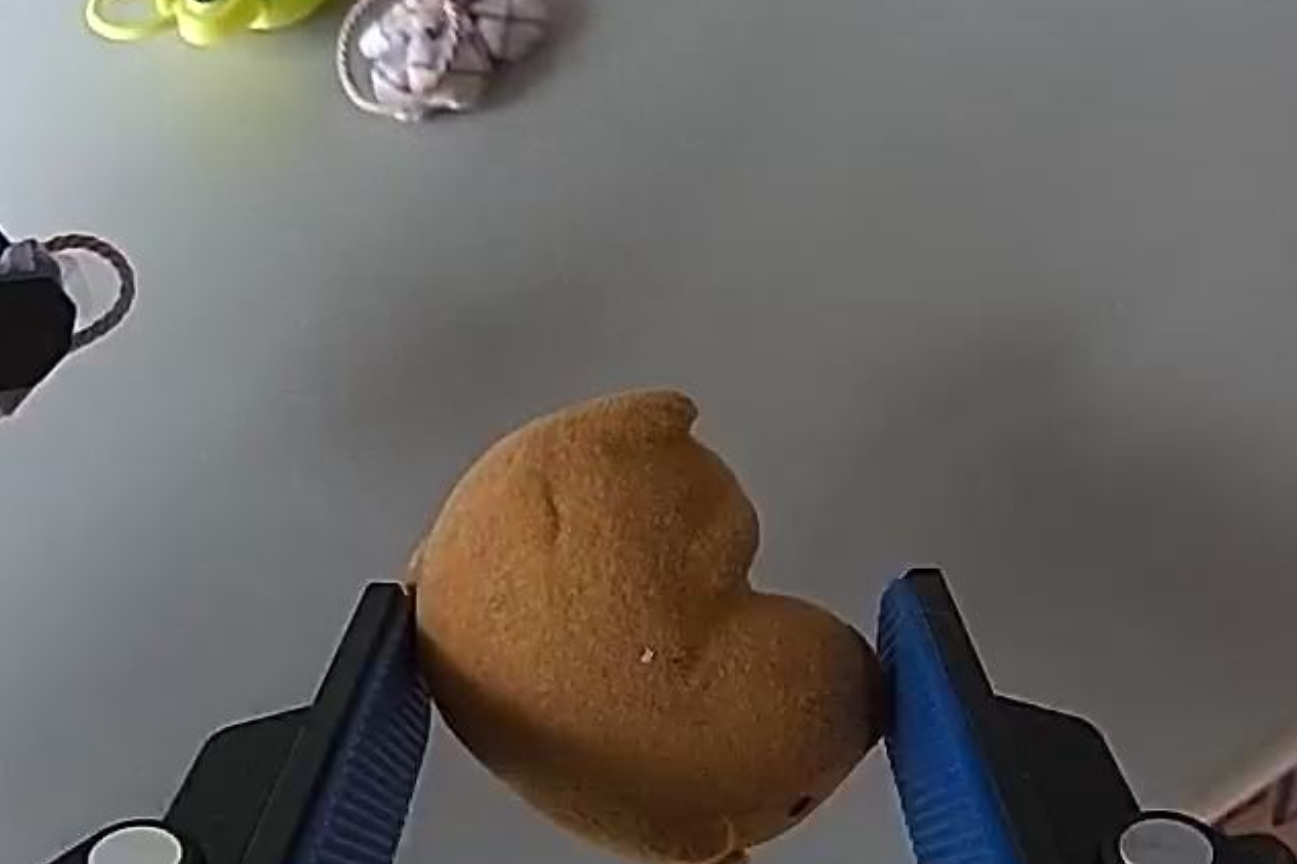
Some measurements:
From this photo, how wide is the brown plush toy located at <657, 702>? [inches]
1.2 inches, roughly.
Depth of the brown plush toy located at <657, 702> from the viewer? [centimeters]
10.2 centimeters from the camera.
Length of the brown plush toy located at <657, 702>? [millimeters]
About 43 millimeters, I think.
